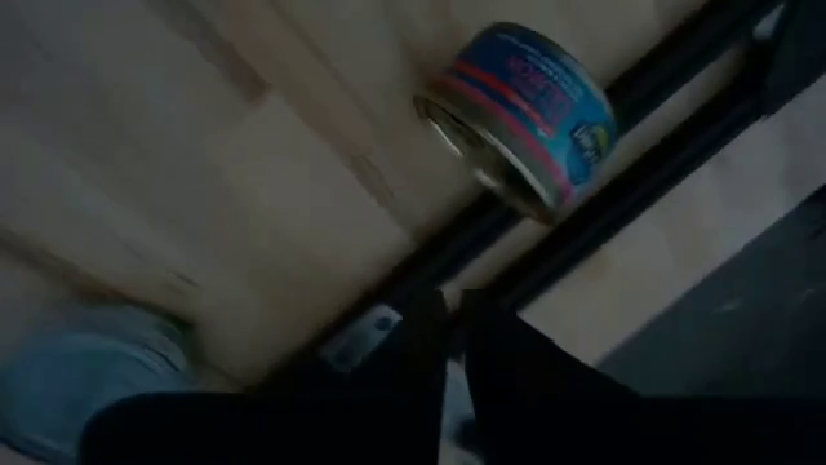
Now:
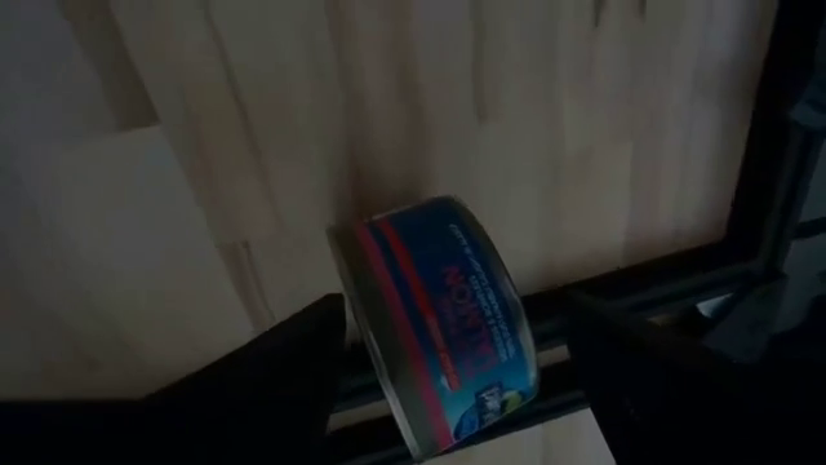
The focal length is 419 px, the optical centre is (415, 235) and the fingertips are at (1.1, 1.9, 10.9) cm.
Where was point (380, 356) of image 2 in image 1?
[494, 139]
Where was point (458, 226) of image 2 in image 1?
[504, 33]
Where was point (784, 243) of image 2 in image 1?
out of view
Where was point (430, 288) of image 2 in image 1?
[502, 77]
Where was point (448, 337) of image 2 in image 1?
[531, 102]
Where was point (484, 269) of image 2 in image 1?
[537, 49]
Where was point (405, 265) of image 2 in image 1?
[479, 74]
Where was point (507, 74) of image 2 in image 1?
out of view
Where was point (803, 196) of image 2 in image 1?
out of view
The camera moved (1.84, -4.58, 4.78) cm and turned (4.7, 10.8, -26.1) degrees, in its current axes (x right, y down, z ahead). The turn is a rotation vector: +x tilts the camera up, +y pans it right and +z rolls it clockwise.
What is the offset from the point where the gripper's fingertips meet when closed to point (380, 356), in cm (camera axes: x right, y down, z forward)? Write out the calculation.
In image 1: (494, 139)
Lens distortion: small
With the camera's turn undone = (494, 139) rotated by (-4.7, -10.8, 26.1) degrees = (441, 201)
Parallax in y = 201 - 356 = -155 px
Pixels from centre = 201 - 235 = -34 px
Depth = (focal length × move down - pixels from centre × move ahead) / parallax = (419 × (-4.58) - (-34) × 4.78) / (-155) = (-1919.02 - (-162.52)) / (-155) = -1756.5 / (-155) = 11.3 cm
Right of the camera = (x - centre x) × depth / focal length = (380 - 415) × 11.3 / 419 = -0.9 cm
Down from the camera = (y - centre y) × depth / focal length = (356 - 235) × 11.3 / 419 = 3.3 cm
Offset = (right, down, depth) - fingertips = (-0.9, 3.3, 11.3) - (1.1, 1.9, 10.9) = (-2.0, 1.4, 0.4) cm
If I closed now, would that point be between the fingertips? maybe
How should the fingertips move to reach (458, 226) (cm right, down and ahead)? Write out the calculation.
In image 1: (504, 33)
Lens distortion: small
With the camera's turn undone = (504, 33) rotated by (-4.7, -10.8, 26.1) degrees = (491, 118)
Parallax in y = 118 - 226 = -108 px
Pixels from centre = 118 - 235 = -117 px
Depth = (focal length × move down - pixels from centre × move ahead) / parallax = (419 × (-4.58) - (-117) × 4.78) / (-108) = (-1919.02 - (-559.26)) / (-108) = -1359.76 / (-108) = 12.6 cm
Right of the camera = (x - centre x) × depth / focal length = (458 - 415) × 12.6 / 419 = 1.3 cm
Down from the camera = (y - centre y) × depth / focal length = (226 - 235) × 12.6 / 419 = -0.3 cm
Offset = (right, down, depth) - fingertips = (1.3, -0.3, 12.6) - (1.1, 1.9, 10.9) = (0.2, -2.2, 1.7) cm
If I closed now, would that point be between the fingertips? no
